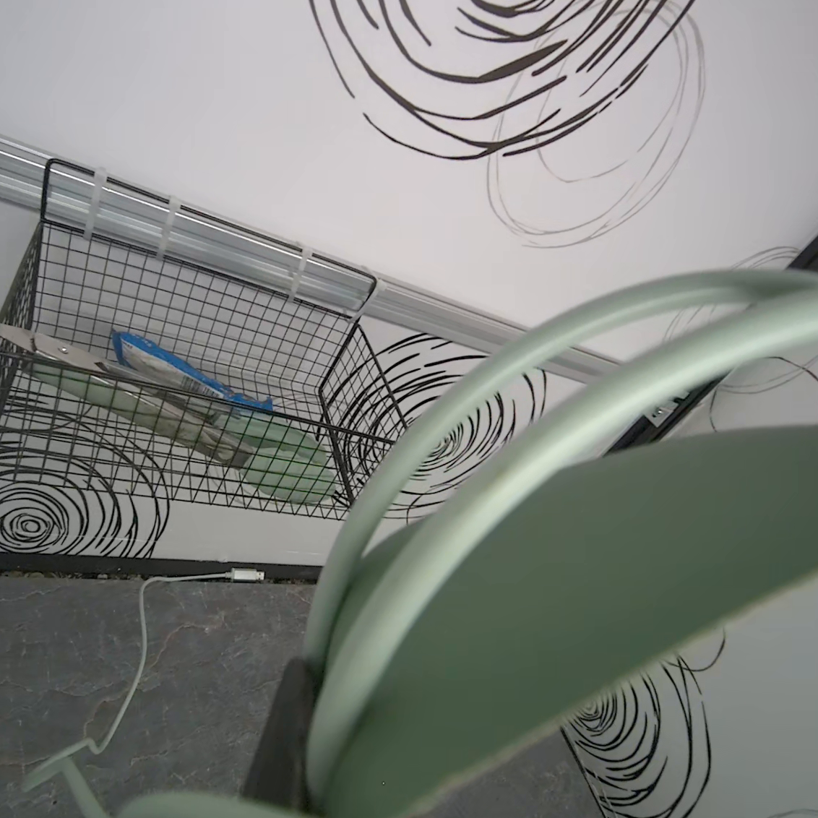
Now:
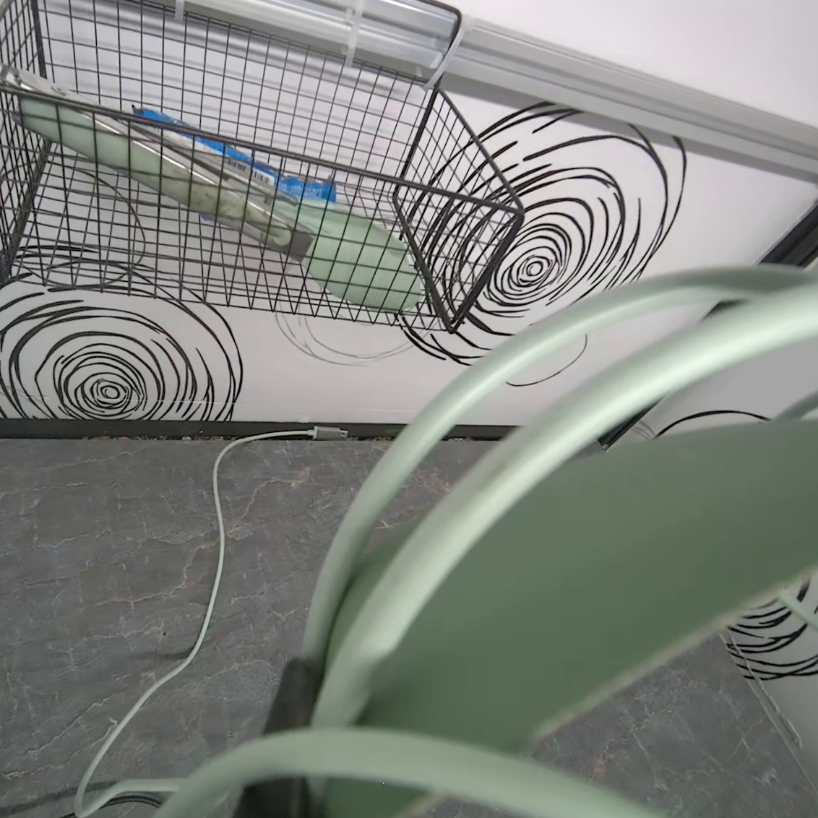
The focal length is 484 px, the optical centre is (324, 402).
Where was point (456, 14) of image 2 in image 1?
[372, 279]
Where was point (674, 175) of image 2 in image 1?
[537, 387]
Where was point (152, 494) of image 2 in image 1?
[60, 639]
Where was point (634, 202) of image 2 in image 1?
[509, 402]
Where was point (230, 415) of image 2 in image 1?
[151, 552]
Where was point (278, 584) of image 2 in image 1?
[181, 742]
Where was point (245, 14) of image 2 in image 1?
[212, 262]
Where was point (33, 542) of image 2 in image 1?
out of view
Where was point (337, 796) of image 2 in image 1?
on the gripper
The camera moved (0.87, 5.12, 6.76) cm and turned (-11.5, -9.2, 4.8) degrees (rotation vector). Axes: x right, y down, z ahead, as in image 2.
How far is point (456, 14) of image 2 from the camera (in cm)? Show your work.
In image 1: (372, 279)
Lens distortion: small, but non-square pixels can throw off triangulation
Estimated depth ≈ 32.0 cm
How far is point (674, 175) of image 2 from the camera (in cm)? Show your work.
In image 1: (537, 387)
Lens distortion: small, but non-square pixels can throw off triangulation
Estimated depth ≈ 49.2 cm
